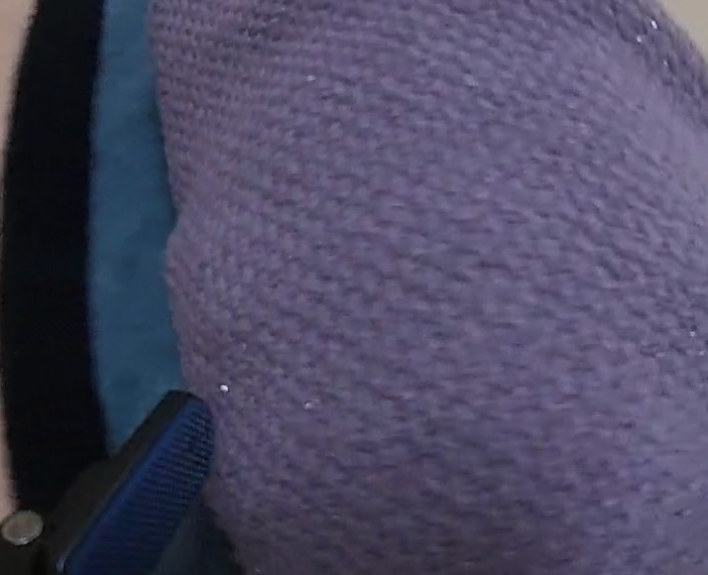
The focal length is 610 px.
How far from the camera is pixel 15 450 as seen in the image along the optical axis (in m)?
0.156

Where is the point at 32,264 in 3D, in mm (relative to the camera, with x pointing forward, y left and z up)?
(179, 106, 5)

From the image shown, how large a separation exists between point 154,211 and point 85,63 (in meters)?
0.069

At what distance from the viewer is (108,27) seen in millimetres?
223

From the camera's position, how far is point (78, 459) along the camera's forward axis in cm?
16.5

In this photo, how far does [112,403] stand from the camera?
7.01 inches

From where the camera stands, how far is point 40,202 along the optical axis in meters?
0.187

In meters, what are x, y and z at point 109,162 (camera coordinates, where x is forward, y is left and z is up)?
(0.206, 0.090, 0.042)

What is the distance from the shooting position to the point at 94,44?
21.7cm

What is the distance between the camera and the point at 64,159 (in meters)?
0.196

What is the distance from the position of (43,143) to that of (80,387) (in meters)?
0.086

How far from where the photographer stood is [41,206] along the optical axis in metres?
0.186

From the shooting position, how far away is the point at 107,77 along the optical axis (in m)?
0.216

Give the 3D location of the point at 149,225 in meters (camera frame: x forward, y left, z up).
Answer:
(0.206, 0.073, 0.020)

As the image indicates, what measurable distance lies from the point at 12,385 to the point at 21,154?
0.079 meters
